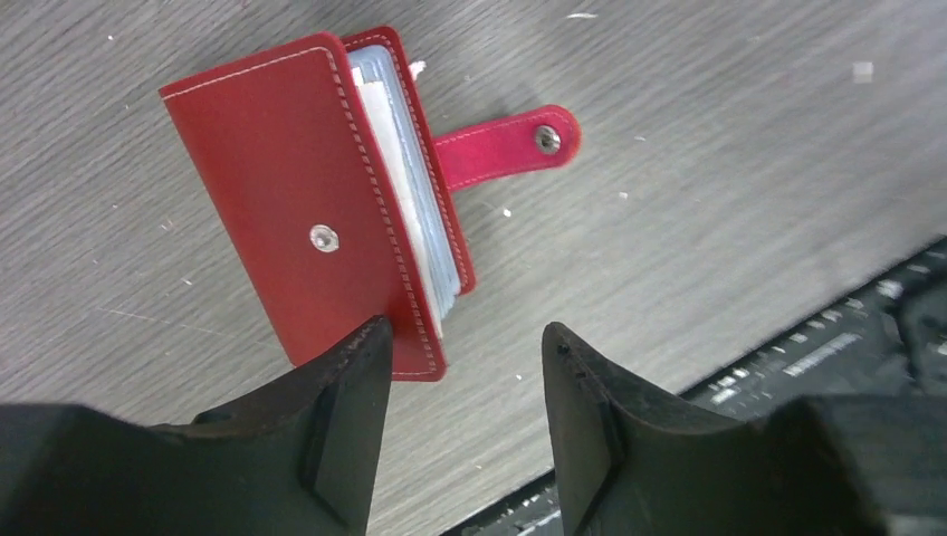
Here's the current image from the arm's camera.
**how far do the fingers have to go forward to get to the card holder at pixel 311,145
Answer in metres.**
Roughly 0.03 m.

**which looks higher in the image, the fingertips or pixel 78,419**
In the image, the fingertips appear higher than pixel 78,419.

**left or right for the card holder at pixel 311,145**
Left for the card holder at pixel 311,145.

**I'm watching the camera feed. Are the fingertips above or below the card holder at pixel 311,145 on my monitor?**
In the picture, the fingertips are below the card holder at pixel 311,145.

